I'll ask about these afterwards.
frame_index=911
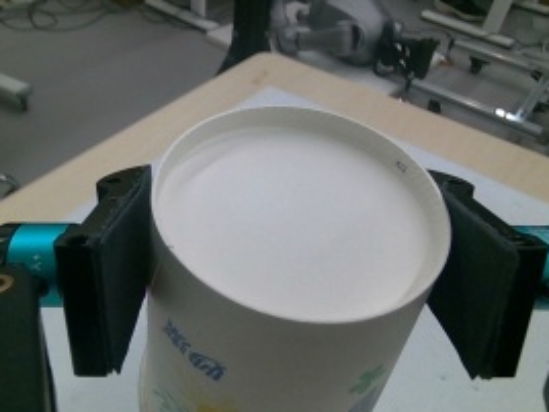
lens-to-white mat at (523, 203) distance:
41.7 cm.
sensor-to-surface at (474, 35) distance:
235.0 cm.
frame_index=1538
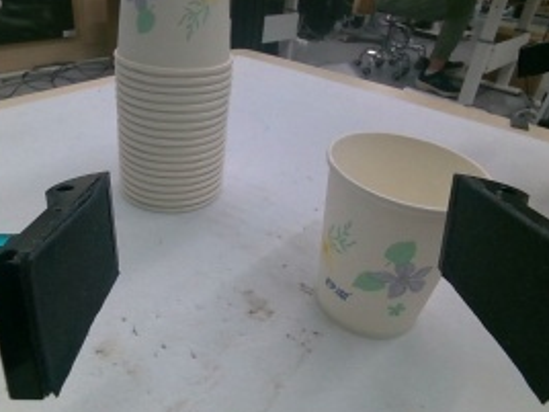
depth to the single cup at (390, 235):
18.4 cm.
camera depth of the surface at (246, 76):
57.3 cm.
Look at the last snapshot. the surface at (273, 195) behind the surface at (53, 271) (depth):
25.3 cm.
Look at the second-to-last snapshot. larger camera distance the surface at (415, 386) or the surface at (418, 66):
The surface at (418, 66).
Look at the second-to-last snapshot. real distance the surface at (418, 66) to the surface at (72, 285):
191.5 cm.
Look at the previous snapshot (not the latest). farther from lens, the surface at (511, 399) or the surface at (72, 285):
The surface at (511, 399).
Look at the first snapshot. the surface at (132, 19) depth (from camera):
211.2 cm.
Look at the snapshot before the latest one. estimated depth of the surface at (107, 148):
42.7 cm.
